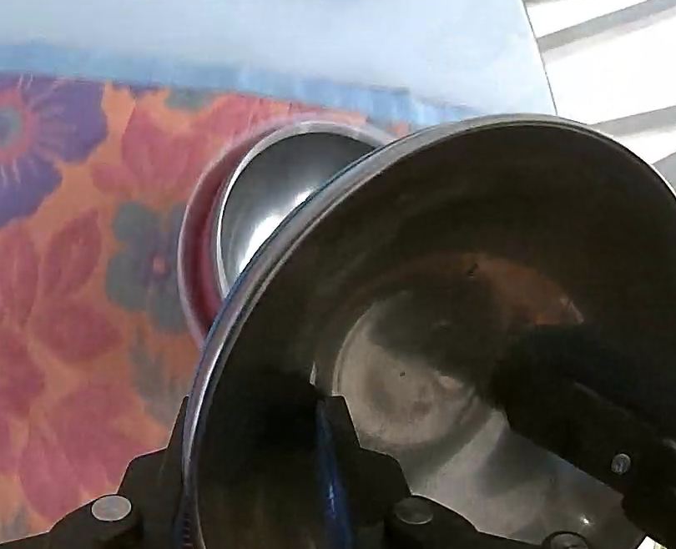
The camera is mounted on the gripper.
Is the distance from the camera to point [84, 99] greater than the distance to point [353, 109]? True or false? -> false
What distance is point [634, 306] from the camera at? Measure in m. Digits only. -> 0.141
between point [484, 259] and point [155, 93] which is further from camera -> point [155, 93]
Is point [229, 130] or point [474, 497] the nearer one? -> point [474, 497]
